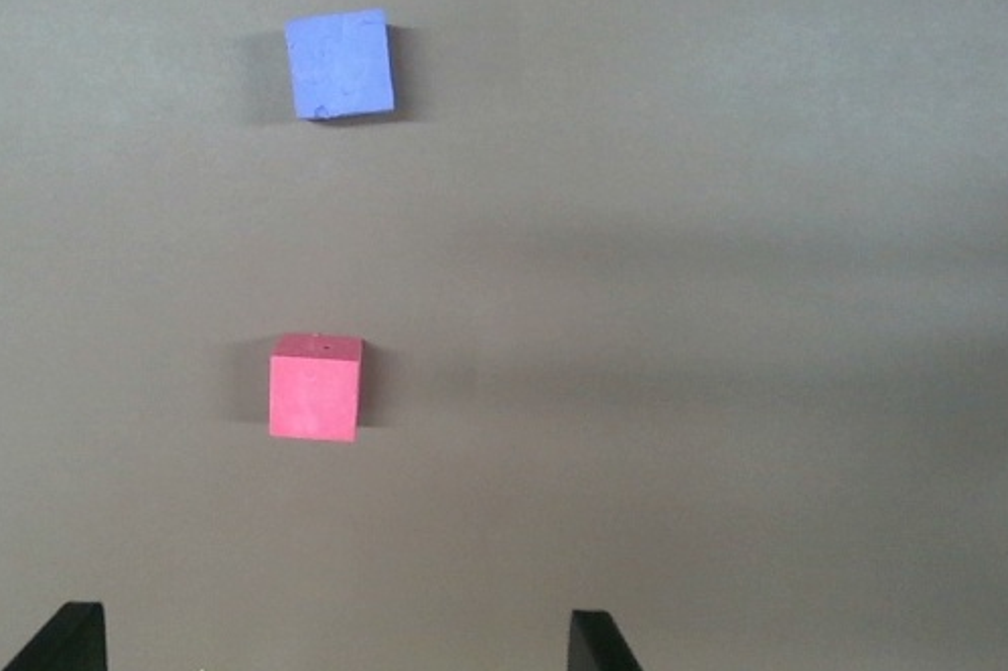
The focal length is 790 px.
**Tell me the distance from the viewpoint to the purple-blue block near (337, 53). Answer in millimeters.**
Approximately 480 mm.

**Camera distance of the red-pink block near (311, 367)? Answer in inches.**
Approximately 21.1 in.

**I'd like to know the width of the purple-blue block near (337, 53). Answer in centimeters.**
Approximately 6.1 cm.

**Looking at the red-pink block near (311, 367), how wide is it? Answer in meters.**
Approximately 0.060 m.

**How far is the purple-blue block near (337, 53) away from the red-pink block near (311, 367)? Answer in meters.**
Approximately 0.202 m.

